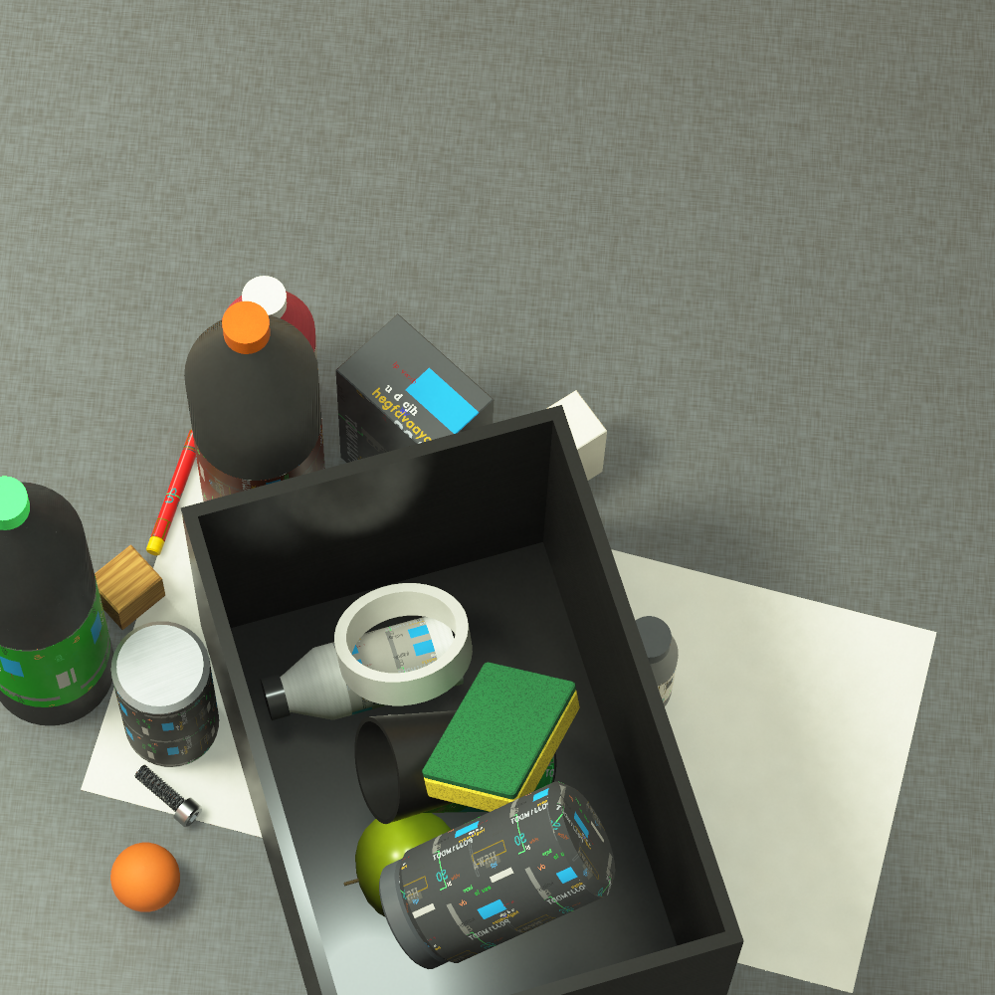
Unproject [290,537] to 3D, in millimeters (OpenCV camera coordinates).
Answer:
(-140, 27, 2363)

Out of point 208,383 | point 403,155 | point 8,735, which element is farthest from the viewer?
point 403,155

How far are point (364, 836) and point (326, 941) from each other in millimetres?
85

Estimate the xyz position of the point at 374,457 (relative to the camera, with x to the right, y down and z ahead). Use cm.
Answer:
(-8.1, -2.6, 230.1)

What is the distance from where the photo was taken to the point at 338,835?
2.428 metres

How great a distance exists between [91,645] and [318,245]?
398mm

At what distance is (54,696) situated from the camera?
2.404 meters

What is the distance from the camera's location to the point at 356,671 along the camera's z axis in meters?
2.379

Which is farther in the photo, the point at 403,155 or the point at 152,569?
the point at 403,155

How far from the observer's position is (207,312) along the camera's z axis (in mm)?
2582

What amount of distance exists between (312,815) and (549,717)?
24.8cm

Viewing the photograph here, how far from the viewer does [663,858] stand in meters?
2.356

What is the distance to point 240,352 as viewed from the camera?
2244mm

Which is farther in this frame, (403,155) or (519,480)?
(403,155)

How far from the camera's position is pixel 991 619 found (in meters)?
2.502

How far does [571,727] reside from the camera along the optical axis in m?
2.461

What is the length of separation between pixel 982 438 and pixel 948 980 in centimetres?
40.7

